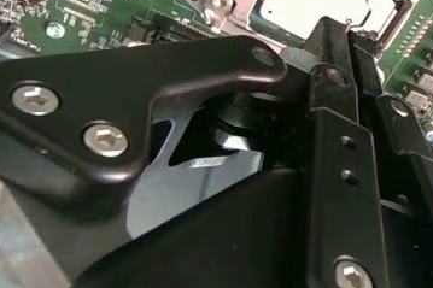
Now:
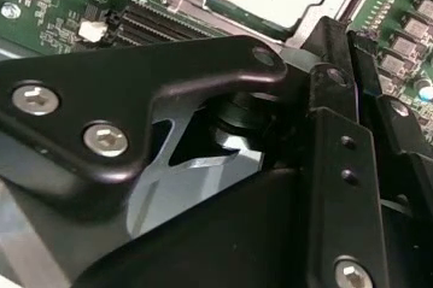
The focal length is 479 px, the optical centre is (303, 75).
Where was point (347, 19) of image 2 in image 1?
[387, 39]
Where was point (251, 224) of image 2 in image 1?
on the gripper
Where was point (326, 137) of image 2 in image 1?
on the gripper
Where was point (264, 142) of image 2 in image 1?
on the gripper
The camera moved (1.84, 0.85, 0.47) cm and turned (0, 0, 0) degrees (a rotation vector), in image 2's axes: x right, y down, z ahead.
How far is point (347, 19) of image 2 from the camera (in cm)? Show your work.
In image 1: (387, 39)
Lens distortion: small
Corrected for the turn = (387, 39) rotated by (0, 0, 0) degrees = (387, 39)
Shift in x = 387 - 347 = 40 px
Pixels from centre = 387 - 303 = 84 px
Depth = (focal length * move right - pixels from centre * move ahead) / shift = (479 * 1.84 - 84 * 0.47) / 40 = (881.36 - 39.48) / 40 = 841.88 / 40 = 21.0 cm
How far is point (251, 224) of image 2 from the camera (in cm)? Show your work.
In image 1: it moves with the camera, so can't triangulate
Estimated depth: about 7.5 cm
